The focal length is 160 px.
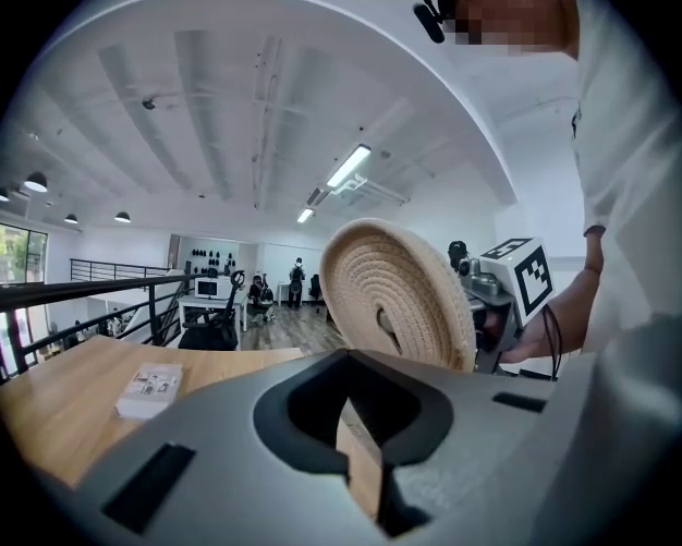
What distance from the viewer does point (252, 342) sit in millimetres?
2317

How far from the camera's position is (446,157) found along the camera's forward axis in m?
2.015

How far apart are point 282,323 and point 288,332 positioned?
59.3 cm

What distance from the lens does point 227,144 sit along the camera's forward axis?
2.347 metres

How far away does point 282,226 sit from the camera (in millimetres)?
5406

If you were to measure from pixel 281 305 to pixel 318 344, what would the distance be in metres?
3.017

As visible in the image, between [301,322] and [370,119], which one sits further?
[301,322]

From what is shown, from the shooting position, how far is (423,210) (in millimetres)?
2726

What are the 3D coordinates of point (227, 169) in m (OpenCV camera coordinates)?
(-2.814, -2.539, 3.179)

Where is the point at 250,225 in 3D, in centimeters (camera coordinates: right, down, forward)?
(-311.1, -163.2, 510.2)

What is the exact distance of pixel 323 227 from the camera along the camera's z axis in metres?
5.733

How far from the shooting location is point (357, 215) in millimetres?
4687

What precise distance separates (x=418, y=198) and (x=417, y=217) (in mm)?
368

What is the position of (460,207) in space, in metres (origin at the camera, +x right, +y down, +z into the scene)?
(1.824, -0.999, 2.086)

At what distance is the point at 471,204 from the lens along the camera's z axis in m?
1.923

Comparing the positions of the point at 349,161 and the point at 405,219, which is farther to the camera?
the point at 405,219

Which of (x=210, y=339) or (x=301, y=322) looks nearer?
(x=210, y=339)

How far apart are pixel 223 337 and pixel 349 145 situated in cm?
321.2

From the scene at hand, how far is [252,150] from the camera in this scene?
246.8cm

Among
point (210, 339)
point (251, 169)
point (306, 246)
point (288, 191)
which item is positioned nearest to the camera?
point (210, 339)

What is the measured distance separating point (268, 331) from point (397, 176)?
3840 mm

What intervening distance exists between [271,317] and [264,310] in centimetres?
32.3

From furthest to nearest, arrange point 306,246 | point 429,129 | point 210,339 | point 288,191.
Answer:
point 306,246, point 288,191, point 429,129, point 210,339
